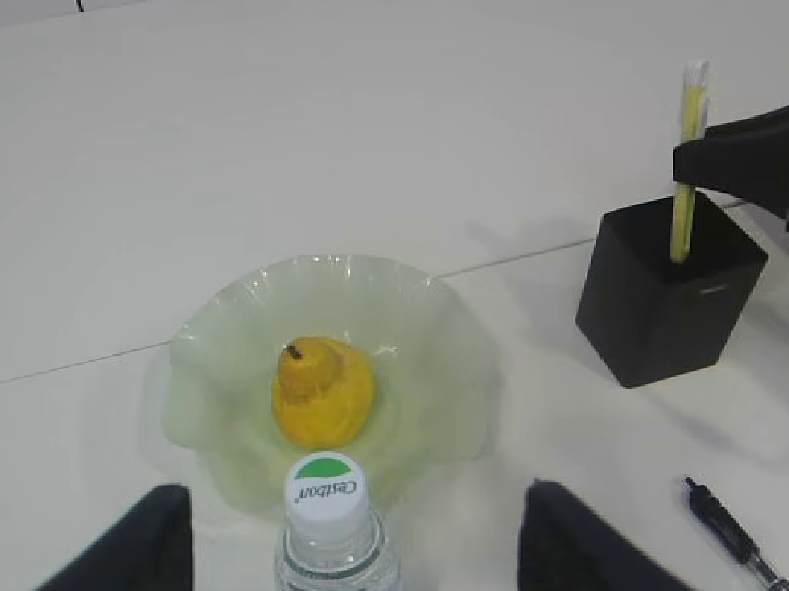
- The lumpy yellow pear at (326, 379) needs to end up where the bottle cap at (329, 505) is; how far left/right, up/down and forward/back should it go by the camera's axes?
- right by 0.005m / down by 0.037m / back by 0.178m
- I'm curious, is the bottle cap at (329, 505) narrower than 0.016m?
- no
